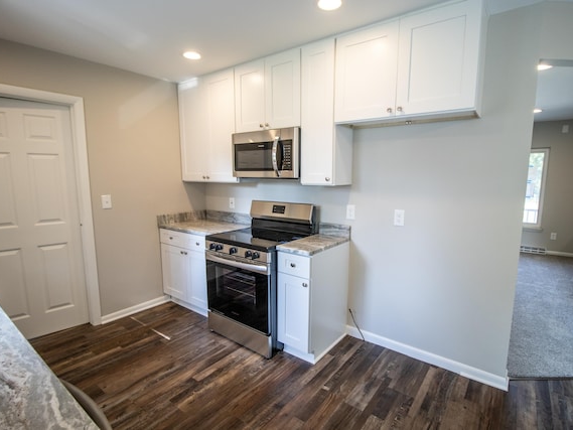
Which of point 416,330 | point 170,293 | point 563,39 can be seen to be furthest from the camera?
point 170,293

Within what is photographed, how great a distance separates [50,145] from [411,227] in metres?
3.09

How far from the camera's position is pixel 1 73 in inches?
93.7

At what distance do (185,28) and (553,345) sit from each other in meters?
3.89

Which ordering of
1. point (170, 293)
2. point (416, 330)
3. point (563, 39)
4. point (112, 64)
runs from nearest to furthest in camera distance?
point (563, 39) → point (416, 330) → point (112, 64) → point (170, 293)

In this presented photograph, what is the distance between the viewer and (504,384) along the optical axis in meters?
2.09

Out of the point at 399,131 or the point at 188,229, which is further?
the point at 188,229

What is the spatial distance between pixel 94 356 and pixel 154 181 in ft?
5.64

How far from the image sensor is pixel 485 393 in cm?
207

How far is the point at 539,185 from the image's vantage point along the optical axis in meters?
5.54

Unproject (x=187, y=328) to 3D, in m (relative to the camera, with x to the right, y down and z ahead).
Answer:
(-0.93, 1.08, 2.96)

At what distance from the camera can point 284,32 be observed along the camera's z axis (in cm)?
222

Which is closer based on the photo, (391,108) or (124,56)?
(391,108)

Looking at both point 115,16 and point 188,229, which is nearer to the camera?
point 115,16

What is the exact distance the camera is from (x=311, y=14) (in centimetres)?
196

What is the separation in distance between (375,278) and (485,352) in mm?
908

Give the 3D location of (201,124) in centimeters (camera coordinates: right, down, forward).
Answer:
(-89, -95, 328)

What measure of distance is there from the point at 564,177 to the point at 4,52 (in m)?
7.53

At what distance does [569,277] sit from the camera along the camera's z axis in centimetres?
436

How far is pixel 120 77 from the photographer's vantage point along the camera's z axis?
300 cm

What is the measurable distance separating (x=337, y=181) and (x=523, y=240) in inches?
210

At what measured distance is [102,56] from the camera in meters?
2.70

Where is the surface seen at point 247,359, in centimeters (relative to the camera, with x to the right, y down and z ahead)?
(-31, 115, 249)
